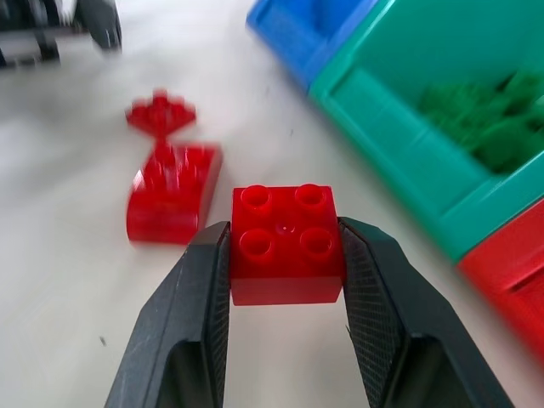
what depth is the point at (479,103) at
Give it in cm. Digits only.
=> 19.7
4 centimetres: is the small red block near (286,243) farther than that from the camera? Reply YES or NO.
=> YES
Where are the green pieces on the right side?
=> In the green bin
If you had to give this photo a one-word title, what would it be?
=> Grasp
Determine whether the point at (204,138) or the point at (466,331) is closer to the camera.
=> point at (466,331)
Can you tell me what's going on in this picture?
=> A dark gripper is holding a red toy brick above a pale surface, with more red pieces and some colourful bins nearby.
